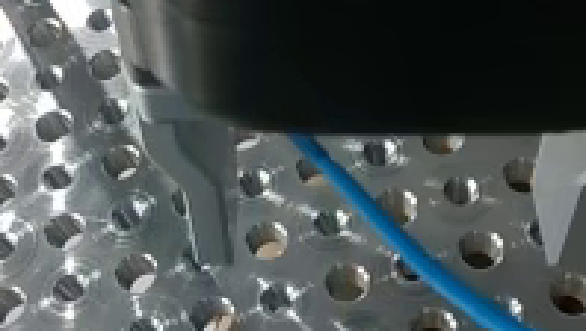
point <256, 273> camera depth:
18.6 cm.
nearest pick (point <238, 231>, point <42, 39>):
Point <238, 231>.
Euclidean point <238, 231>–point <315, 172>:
2.2 cm.
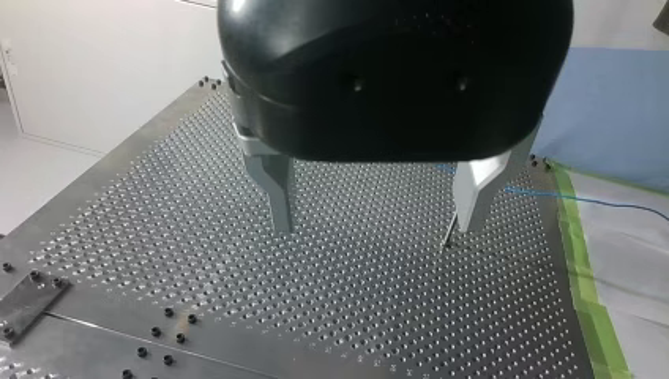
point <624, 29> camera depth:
148.2 cm.
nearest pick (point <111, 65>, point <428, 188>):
Point <428, 188>.
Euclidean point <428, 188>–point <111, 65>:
132.7 cm.
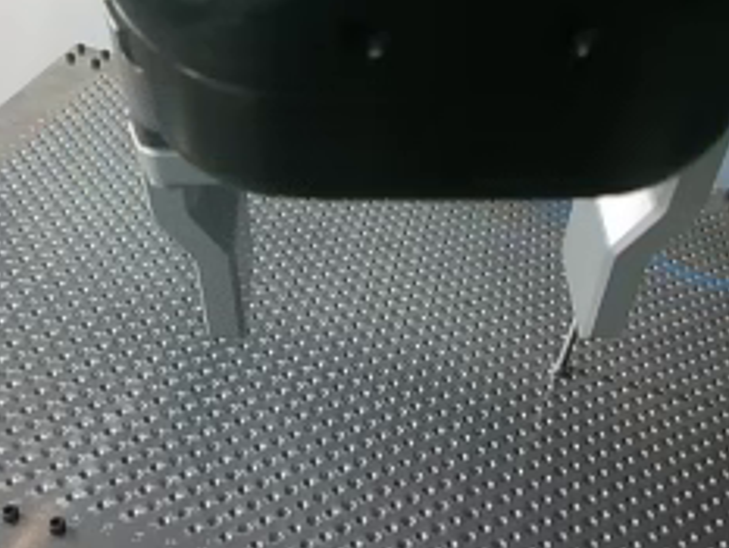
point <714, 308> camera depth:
89.2 cm.
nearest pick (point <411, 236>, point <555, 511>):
Point <555, 511>.
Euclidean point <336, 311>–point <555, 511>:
24.7 cm.
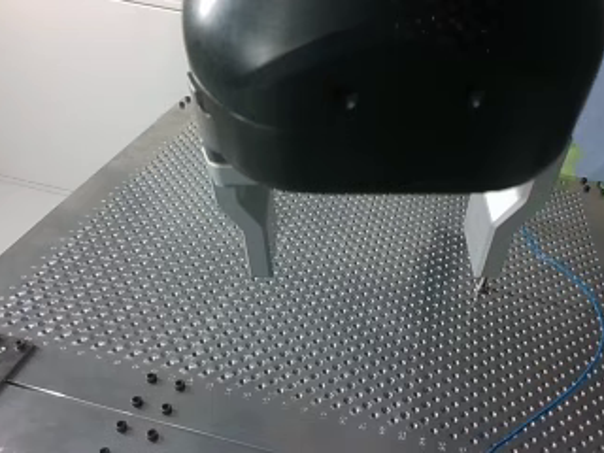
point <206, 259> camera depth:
75.1 cm.
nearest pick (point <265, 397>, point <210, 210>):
Point <265, 397>.
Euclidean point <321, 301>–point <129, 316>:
22.5 cm.
